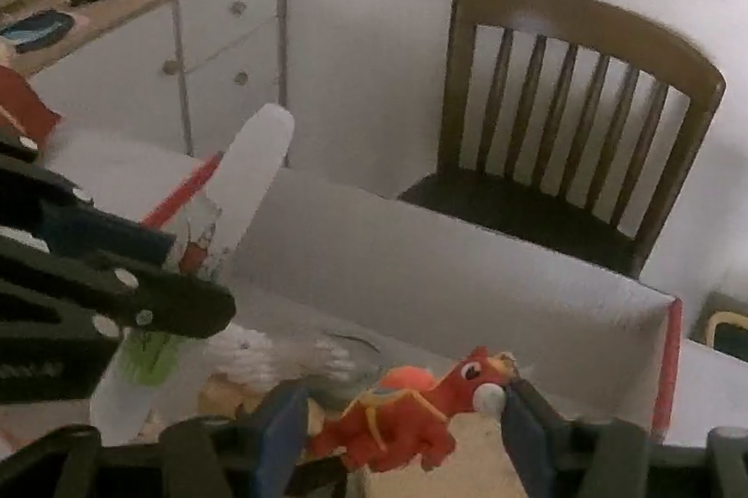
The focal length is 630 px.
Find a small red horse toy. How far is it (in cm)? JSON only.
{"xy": [400, 422], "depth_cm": 13.9}
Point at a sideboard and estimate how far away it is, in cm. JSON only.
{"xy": [153, 11], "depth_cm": 78.3}
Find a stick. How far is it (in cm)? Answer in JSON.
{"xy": [245, 178], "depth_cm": 18.0}
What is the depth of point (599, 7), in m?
0.892
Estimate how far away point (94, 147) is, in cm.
53.9
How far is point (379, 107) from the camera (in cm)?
119.8
